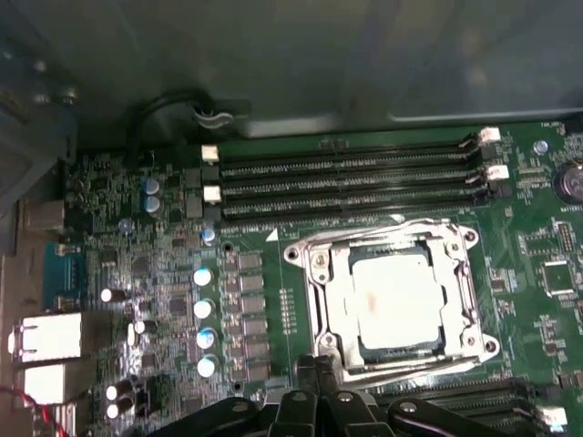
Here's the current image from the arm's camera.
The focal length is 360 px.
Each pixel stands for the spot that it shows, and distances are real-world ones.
> Any idea how far the spot at pixel (x=487, y=146) is from the spot at pixel (x=317, y=149)? Round it.
The distance is about 9 centimeters.
> Which is at a greater distance from the camera, the spot at pixel (x=317, y=149) or the spot at pixel (x=232, y=94)?
It's the spot at pixel (x=317, y=149).
> How far is the spot at pixel (x=487, y=146) from where the picture was taken? Round it.
The spot at pixel (x=487, y=146) sits about 18 centimeters away.
